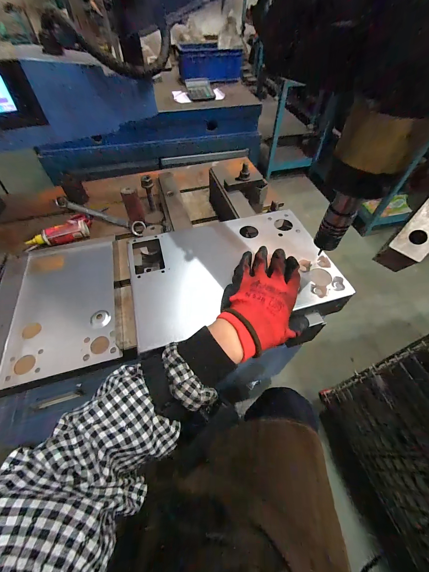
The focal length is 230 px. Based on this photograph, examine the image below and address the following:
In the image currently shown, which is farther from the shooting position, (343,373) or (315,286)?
(343,373)

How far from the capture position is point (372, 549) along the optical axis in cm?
79.7

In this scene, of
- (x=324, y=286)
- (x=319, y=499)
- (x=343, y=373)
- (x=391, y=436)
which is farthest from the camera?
(x=343, y=373)

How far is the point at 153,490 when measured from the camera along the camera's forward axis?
16.10 inches

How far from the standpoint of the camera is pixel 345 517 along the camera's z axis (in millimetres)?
851

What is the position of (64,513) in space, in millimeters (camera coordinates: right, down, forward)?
(-106, 160, 159)

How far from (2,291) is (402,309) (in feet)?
5.803

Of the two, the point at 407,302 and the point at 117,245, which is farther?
the point at 407,302

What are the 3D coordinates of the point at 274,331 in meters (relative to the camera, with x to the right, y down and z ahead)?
(0.068, 0.052, 0.260)

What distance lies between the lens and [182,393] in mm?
214

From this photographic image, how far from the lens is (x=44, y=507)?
15.9 centimetres

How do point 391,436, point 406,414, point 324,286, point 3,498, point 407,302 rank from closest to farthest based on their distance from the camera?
1. point 3,498
2. point 324,286
3. point 406,414
4. point 391,436
5. point 407,302

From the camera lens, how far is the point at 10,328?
425 millimetres

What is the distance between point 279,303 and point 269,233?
0.542ft

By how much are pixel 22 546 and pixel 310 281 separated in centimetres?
36.7

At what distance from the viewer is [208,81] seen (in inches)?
41.90

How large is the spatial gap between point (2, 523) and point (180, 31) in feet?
7.922

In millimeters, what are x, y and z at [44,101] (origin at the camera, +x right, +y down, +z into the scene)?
(-354, -386, 474)

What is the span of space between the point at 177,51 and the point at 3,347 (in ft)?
5.141

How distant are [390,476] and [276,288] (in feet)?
2.930

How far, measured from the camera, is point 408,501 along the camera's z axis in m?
0.673

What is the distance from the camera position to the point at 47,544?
14.8 centimetres
